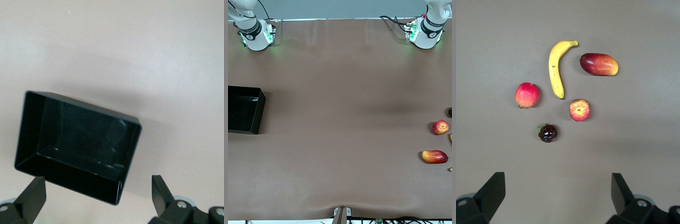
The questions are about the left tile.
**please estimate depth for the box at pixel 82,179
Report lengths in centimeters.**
55.7 cm

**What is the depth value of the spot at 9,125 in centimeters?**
62.1 cm

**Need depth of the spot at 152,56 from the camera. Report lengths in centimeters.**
50.2 cm

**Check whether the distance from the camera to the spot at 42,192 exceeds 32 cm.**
No

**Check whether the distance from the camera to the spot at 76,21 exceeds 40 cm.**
Yes

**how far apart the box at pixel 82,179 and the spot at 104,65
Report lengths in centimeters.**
35.5 cm

